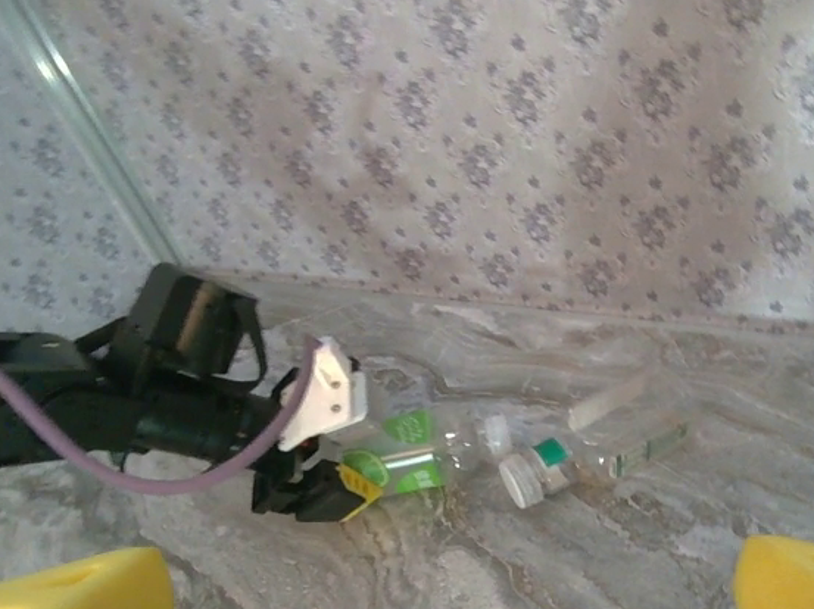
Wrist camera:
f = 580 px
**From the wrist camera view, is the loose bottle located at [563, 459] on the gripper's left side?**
nope

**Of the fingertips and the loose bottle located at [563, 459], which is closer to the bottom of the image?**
The fingertips are nearer the bottom of the image than the loose bottle located at [563, 459].

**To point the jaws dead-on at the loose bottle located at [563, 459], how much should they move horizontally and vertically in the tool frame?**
It's 0.089m to the right and 0.190m down.

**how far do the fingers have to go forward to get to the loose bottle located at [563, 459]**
Roughly 0.293m ahead of the tips.

